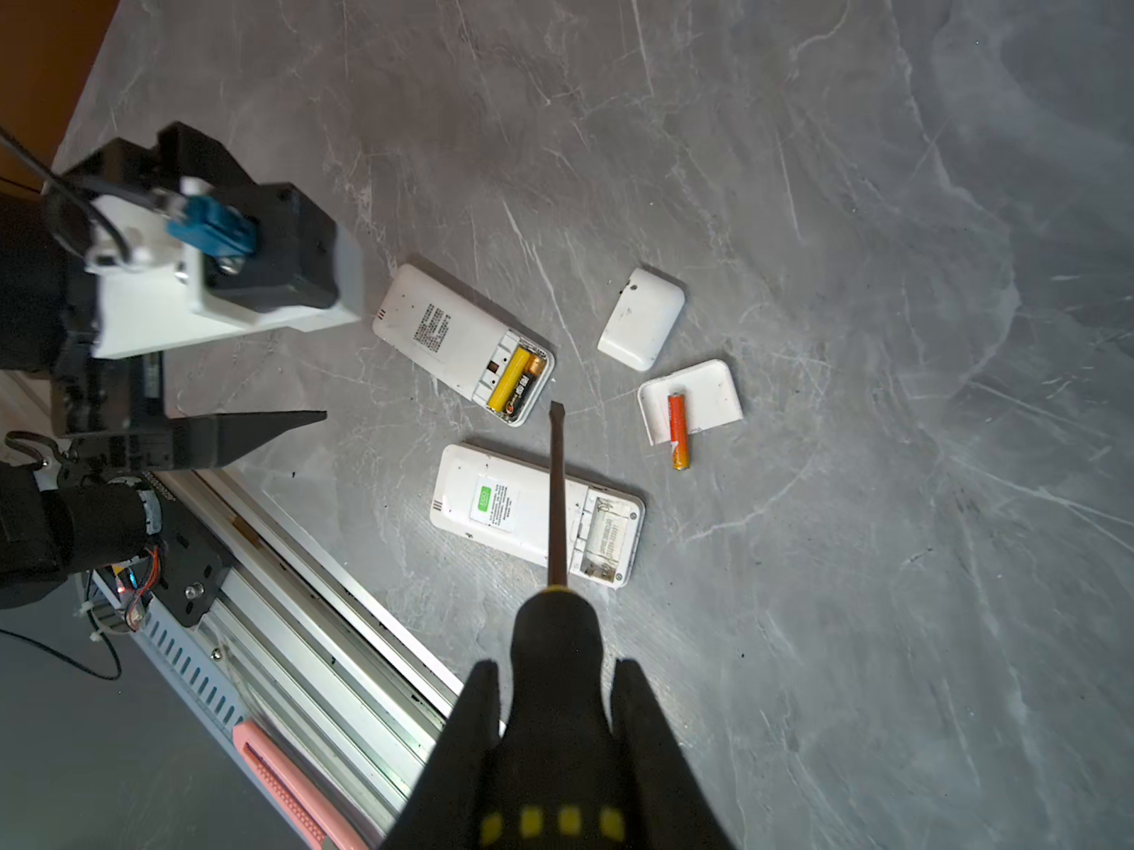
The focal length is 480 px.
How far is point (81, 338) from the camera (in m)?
0.18
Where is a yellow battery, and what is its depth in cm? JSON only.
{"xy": [521, 355], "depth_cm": 31.5}
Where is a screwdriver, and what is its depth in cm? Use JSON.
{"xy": [554, 786], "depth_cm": 6.4}
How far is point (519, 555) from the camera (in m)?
0.31
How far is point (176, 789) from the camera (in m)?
0.40
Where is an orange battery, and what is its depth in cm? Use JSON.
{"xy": [677, 399], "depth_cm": 28.8}
